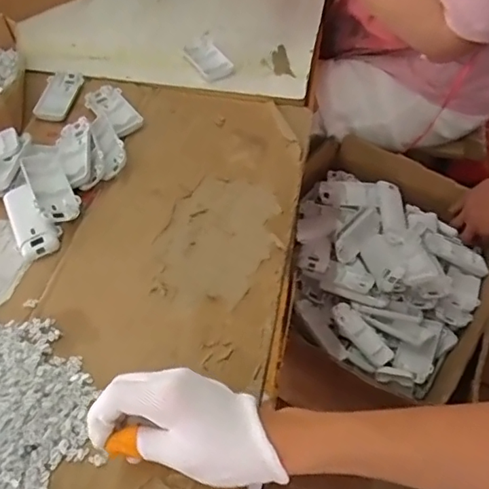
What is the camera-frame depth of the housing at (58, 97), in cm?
73.9
